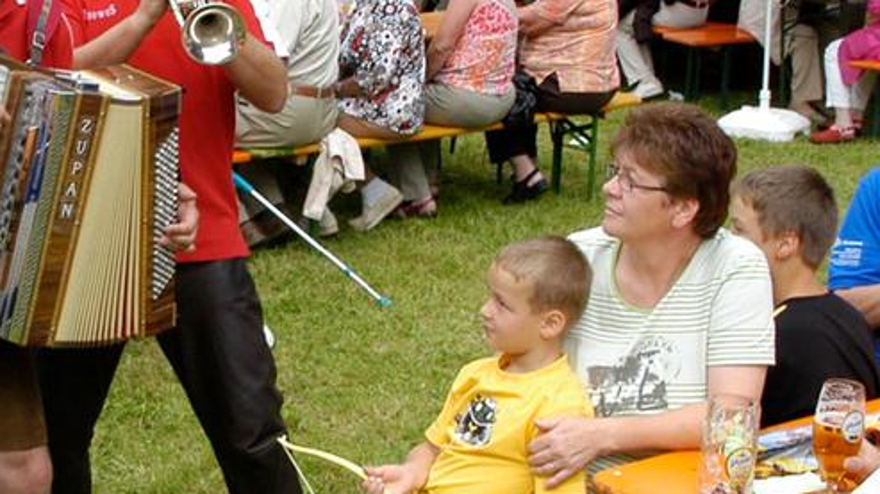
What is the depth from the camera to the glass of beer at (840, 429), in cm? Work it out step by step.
Edge pixels: (841, 378), (837, 492)
Real span across the line of sight: about 22.7 cm
Span in pixels = sqrt((841 - 837)^2 + (492 - 378)^2) = 114 px
Focal length: about 1750 px
Distance from the camera = focal length * real span / span in pixels = 1750 * 22.7 / 114 = 348.5 cm
